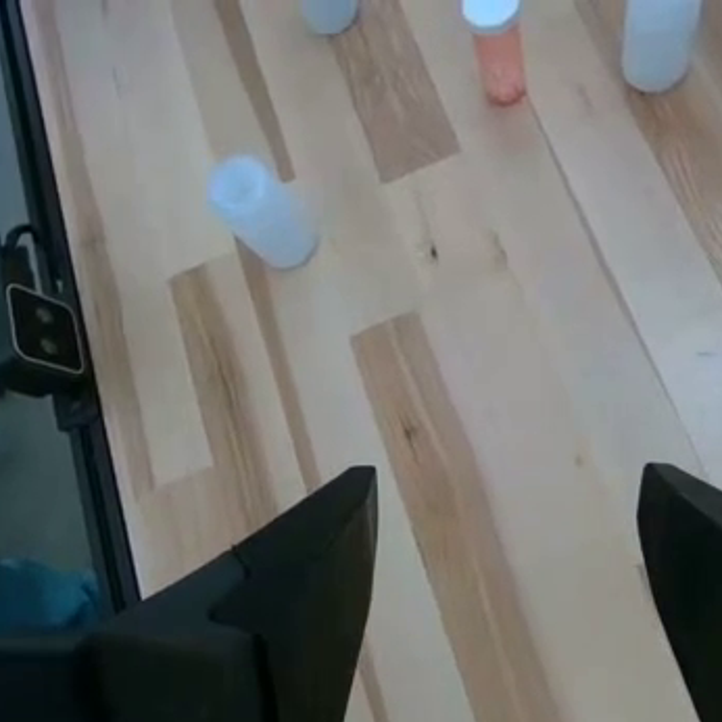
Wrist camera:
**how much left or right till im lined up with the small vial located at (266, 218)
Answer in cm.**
Left: 9.6 centimetres.

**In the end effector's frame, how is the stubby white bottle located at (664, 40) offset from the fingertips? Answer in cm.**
Right: 9.1 centimetres; up: 9.5 centimetres; forward: 25.4 centimetres.

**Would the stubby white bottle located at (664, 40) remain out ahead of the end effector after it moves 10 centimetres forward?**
Yes.

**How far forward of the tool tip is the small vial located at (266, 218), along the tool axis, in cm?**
Approximately 22.9 centimetres.

